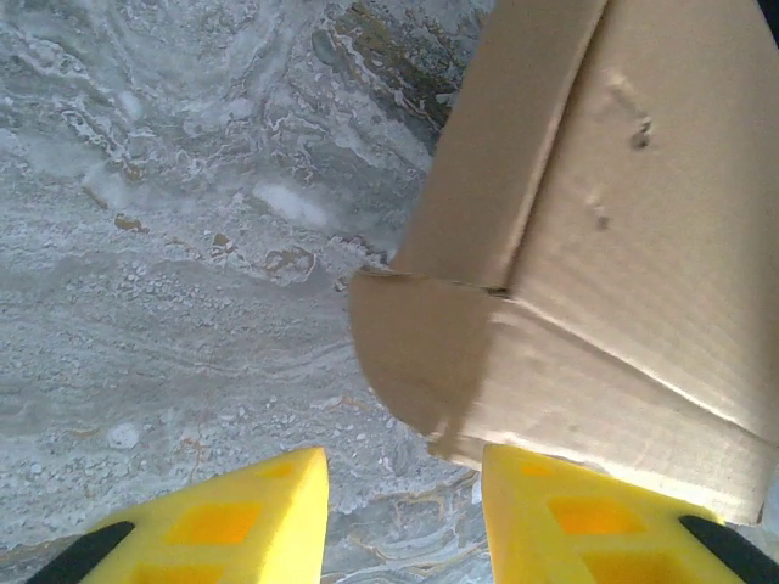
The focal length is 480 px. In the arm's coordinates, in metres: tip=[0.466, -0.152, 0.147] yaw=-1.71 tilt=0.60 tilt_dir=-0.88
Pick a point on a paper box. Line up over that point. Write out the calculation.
Paper box: pixel (633, 219)
Going straight down, the gripper lands at: (280, 369)
Offset right in the picture: about 0.101 m
Offset up in the picture: about 0.059 m
Picture right, in the arm's axes = (cos(yaw), sin(yaw)) = (cos(-1.71), sin(-1.71)) = (-0.139, -0.990)
Picture up, in the arm's axes = (-sin(yaw), cos(yaw)) = (0.990, -0.139)
Move = offset right * picture right + offset up * picture up = 0.101 * (-0.139, -0.990) + 0.059 * (0.990, -0.139) = (0.044, -0.108) m
Target = tip + move = (0.466, -0.152) + (0.044, -0.108) = (0.510, -0.260) m
Length of the move = sqrt(0.044^2 + (-0.108)^2) = 0.117 m
Already lined up (within 0.02 m)? 0.117 >= 0.02, so no
